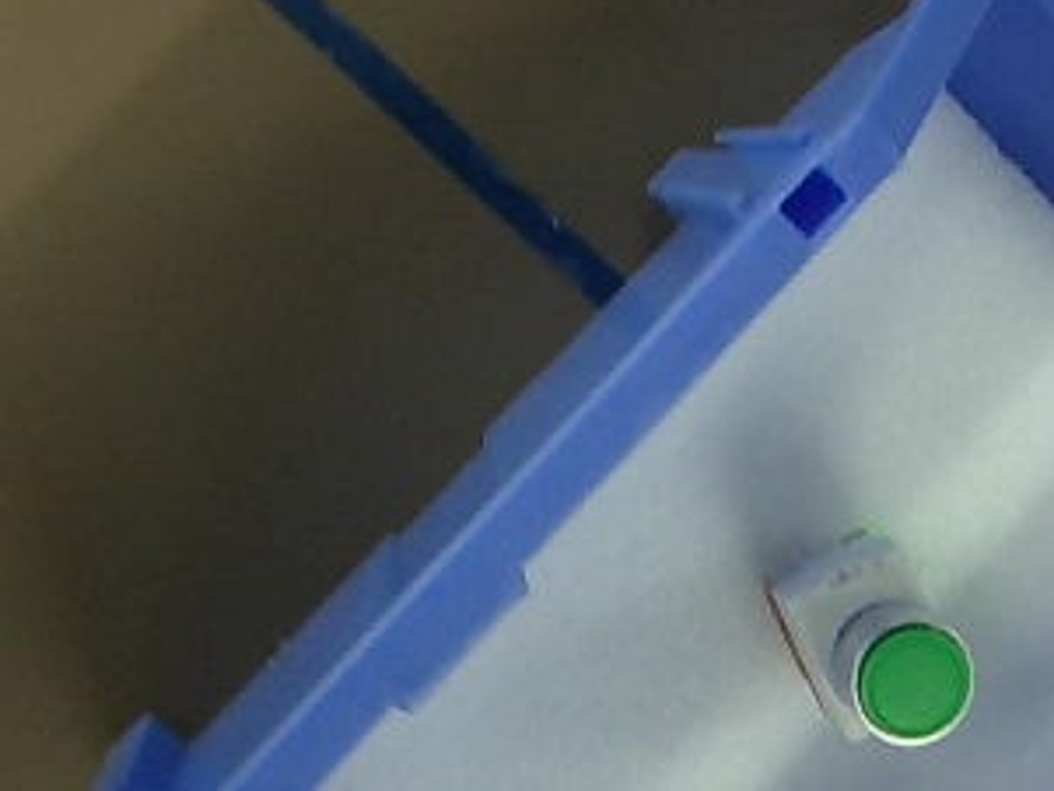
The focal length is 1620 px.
Would the button near [912, 684] mostly fit inside a crop of the image's right half?
[A] no [B] yes
B
If this photo were flipped top-to-bottom, on which side would the button near [912, 684] appear, left or right?
[A] left [B] right
B
